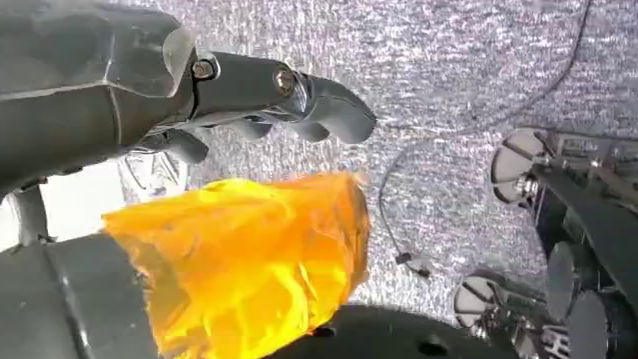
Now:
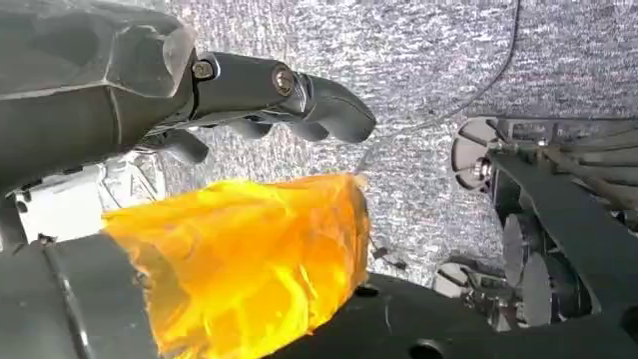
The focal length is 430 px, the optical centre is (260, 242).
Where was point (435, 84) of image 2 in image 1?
[483, 89]
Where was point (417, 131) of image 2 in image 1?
[457, 137]
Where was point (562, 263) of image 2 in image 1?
[622, 307]
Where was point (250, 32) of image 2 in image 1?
[289, 17]
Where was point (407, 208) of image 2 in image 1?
[437, 215]
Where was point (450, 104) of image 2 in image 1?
[496, 111]
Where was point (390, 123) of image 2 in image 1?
[429, 125]
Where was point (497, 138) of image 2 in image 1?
[545, 152]
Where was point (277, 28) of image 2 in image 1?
[318, 15]
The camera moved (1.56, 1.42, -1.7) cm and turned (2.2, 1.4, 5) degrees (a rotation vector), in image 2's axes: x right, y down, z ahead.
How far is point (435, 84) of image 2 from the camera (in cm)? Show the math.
In image 1: (483, 89)
Lens distortion: small
Corrected for the turn = (483, 89) rotated by (-2.2, -1.4, -5) degrees = (454, 91)
Shift in x = 454 - 435 = 19 px
Pixels from centre = 454 - 260 = 194 px
Depth = (focal length · move right - pixels from centre · move ahead) / shift = (430 · 1.56 - 194 · (-1.7)) / 19 = (670.8 - (-329.8)) / 19 = 1000.6 / 19 = 52.7 cm
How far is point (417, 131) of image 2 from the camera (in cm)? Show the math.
In image 1: (457, 137)
Lens distortion: small
Corrected for the turn = (457, 137) rotated by (-2.2, -1.4, -5) degrees = (434, 139)
Shift in x = 434 - 417 = 17 px
Pixels from centre = 434 - 260 = 174 px
Depth = (focal length · move right - pixels from centre · move ahead) / shift = (430 · 1.56 - 174 · (-1.7)) / 17 = (670.8 - (-295.8)) / 17 = 966.6 / 17 = 56.9 cm
